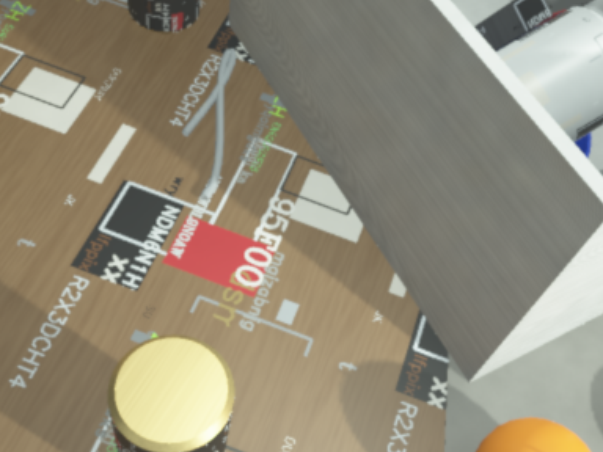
What's the distance to the box at (536, 8) from the camera position?
A. 42 cm
B. 62 cm
C. 92 cm
B. 62 cm
What's the distance to point (540, 413) from the camera position?
A. 56 cm
B. 92 cm
C. 33 cm
D. 153 cm
A. 56 cm
What's the distance to point (146, 226) from the camera position?
A. 60 cm
B. 36 cm
A. 60 cm
What's the distance to point (583, 388) from the camera position?
A. 35 cm
B. 57 cm
B. 57 cm
What's the distance to point (507, 83) from the camera position?
A. 87 cm
B. 42 cm
B. 42 cm
